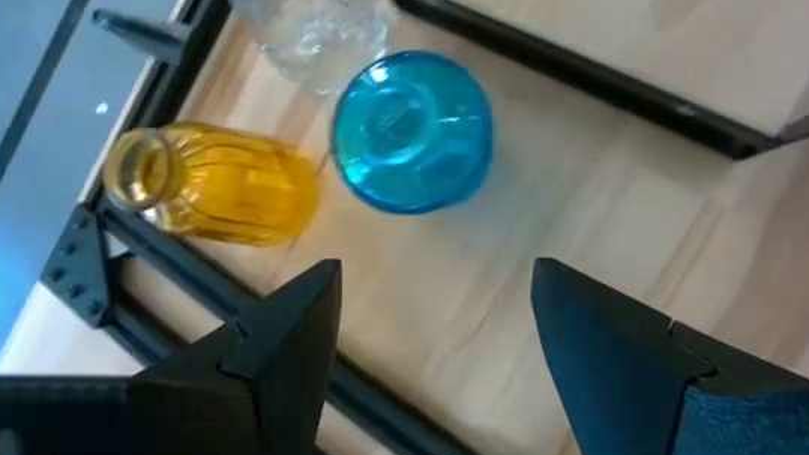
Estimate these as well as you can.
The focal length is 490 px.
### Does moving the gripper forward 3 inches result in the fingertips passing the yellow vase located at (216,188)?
No

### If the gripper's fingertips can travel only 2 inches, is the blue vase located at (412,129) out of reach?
Yes

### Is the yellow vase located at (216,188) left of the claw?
Yes

